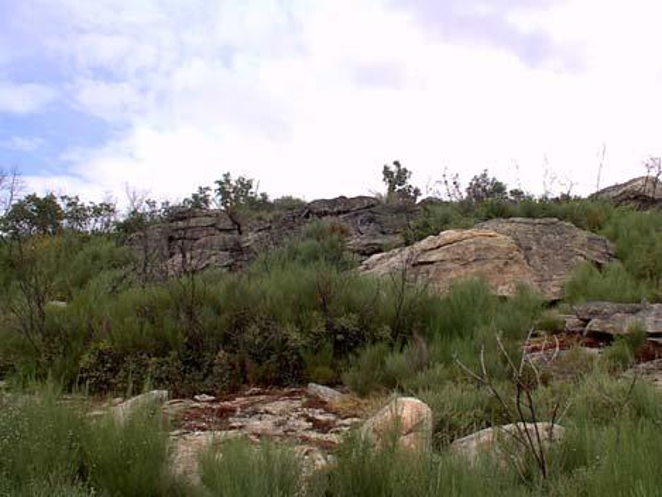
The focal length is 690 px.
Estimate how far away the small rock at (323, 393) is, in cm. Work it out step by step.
Endpoints: (306, 387), (342, 400)
True size ≈ 35.6 cm
Apparent size = sqrt((342 - 306)^2 + (400 - 387)^2) = 38 px
Depth = focal length * true size / apparent size = 690 * 35.6 / 38 = 646.4 cm
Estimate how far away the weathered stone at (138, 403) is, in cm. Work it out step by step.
Endpoints: (113, 416), (167, 390)
True size ≈ 35.2 cm
Apparent size = sqrt((167 - 113)^2 + (416 - 390)^2) = 60 px
Depth = focal length * true size / apparent size = 690 * 35.2 / 60 = 404.8 cm
